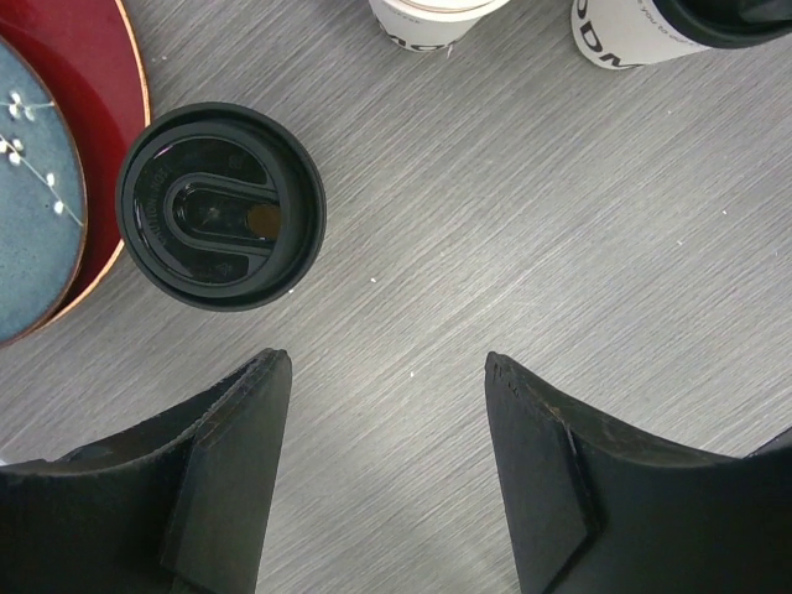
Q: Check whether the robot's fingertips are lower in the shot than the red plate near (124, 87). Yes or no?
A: yes
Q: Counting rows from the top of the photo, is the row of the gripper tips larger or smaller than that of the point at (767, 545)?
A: smaller
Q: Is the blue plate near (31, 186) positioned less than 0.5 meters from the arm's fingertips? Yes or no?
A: yes
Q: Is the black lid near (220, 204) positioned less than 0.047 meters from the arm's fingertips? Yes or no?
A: no
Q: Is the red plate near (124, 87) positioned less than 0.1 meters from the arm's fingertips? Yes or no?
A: no
